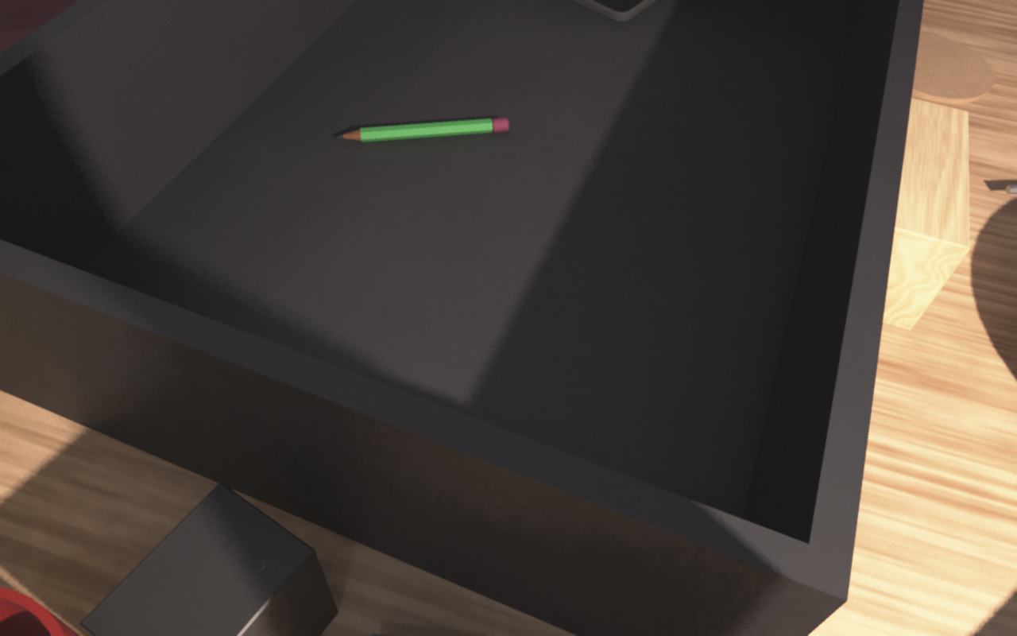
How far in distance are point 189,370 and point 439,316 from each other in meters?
0.17

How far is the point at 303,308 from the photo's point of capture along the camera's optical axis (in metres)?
0.43

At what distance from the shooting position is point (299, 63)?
566mm

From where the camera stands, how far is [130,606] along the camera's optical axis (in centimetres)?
26.0

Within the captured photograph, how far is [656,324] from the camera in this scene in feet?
1.41

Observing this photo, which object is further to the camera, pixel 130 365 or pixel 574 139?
pixel 574 139

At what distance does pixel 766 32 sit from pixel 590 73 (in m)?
0.16

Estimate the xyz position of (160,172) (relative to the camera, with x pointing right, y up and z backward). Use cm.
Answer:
(-21.0, 8.8, -47.2)

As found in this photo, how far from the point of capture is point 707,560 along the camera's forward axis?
0.23m

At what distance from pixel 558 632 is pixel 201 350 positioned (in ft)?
0.61

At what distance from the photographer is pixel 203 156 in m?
0.50

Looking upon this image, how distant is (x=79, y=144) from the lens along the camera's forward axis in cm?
40.7

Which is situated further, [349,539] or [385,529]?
[349,539]

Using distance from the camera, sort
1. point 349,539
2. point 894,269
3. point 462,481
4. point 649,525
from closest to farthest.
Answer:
point 649,525 < point 462,481 < point 349,539 < point 894,269

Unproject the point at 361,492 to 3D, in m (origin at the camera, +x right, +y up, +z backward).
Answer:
(-0.057, -0.068, -0.303)

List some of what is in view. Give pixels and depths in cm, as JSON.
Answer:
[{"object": "pencil", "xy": [428, 129], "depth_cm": 51.5}]

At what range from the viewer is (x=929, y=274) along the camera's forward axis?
406 mm

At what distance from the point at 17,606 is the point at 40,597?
10.4 cm
